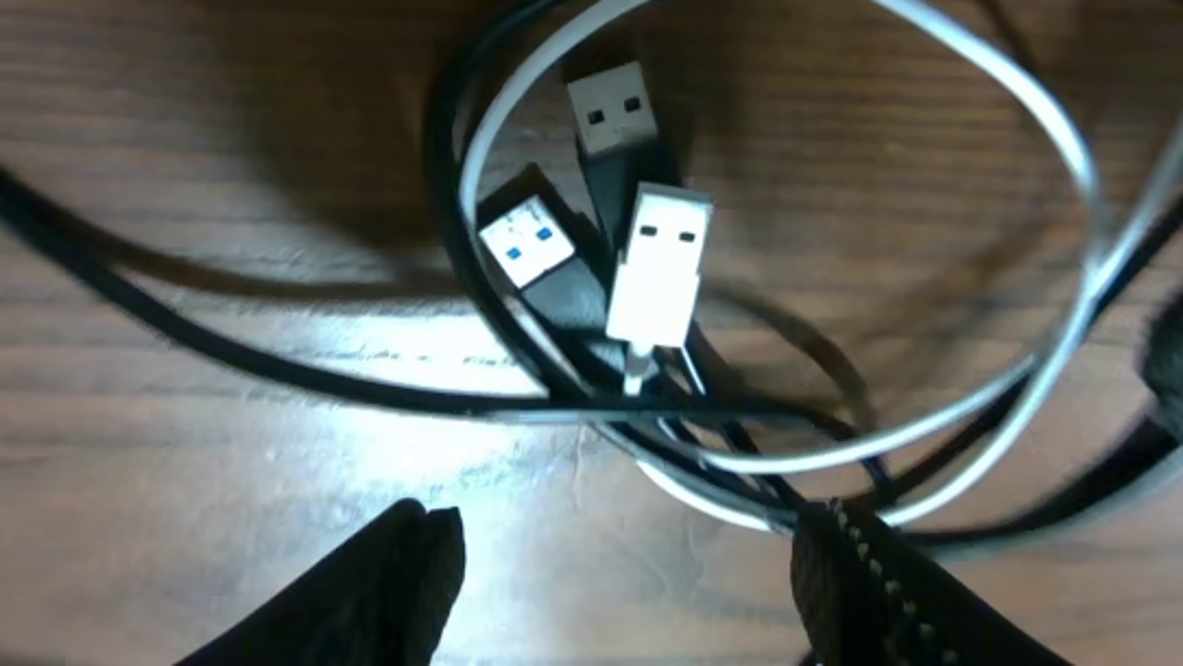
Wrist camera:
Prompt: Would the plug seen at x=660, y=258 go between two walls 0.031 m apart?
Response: yes

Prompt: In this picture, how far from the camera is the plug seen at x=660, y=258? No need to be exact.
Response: 0.11 m

